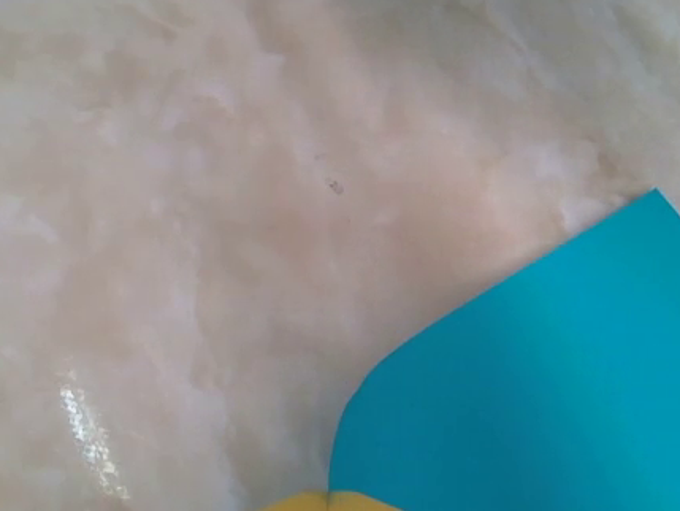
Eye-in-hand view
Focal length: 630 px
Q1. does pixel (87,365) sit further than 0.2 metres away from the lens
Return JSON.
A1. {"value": false}

